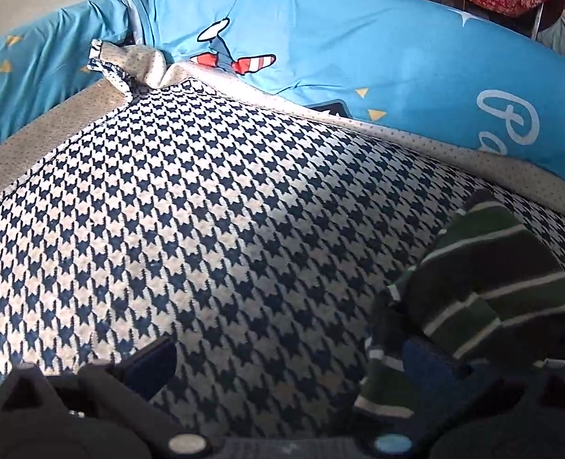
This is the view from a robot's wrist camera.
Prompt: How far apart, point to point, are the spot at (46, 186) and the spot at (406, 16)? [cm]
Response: 45.8 centimetres

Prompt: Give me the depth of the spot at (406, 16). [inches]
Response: 13.7 inches

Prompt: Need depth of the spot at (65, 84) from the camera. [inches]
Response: 15.7 inches

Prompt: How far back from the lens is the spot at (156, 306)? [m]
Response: 0.239 metres

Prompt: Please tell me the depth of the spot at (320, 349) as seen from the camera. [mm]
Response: 225 millimetres

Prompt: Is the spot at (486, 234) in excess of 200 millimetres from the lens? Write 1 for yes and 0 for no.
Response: 1

